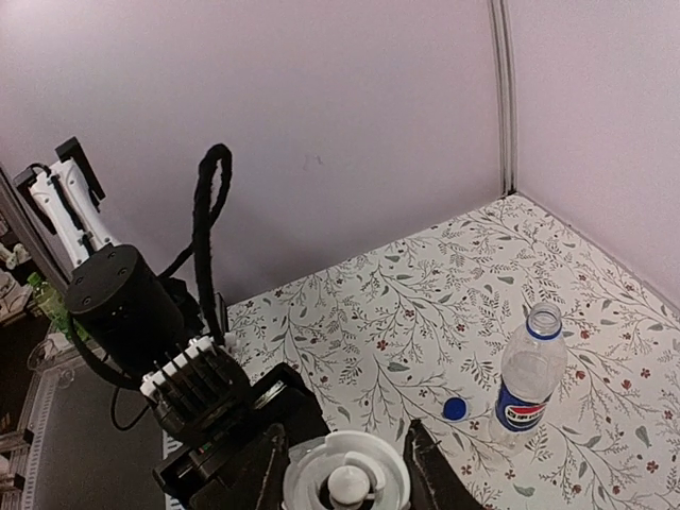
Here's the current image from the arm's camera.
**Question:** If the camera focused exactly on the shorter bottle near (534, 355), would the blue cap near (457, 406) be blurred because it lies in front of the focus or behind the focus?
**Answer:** behind the focus

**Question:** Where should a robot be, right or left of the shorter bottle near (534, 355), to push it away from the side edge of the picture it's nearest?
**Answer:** right

